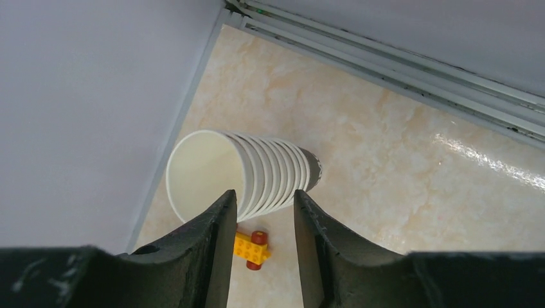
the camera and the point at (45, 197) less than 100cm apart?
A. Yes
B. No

A. Yes

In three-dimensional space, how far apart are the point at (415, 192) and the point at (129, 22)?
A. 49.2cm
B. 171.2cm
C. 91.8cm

A. 49.2cm

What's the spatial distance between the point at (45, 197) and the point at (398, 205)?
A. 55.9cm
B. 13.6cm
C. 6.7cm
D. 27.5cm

A. 55.9cm

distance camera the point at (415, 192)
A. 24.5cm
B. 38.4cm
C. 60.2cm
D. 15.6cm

B. 38.4cm

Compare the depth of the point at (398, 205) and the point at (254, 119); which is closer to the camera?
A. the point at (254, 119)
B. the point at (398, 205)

B. the point at (398, 205)

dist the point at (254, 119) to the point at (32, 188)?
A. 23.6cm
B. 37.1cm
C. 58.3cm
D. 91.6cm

B. 37.1cm

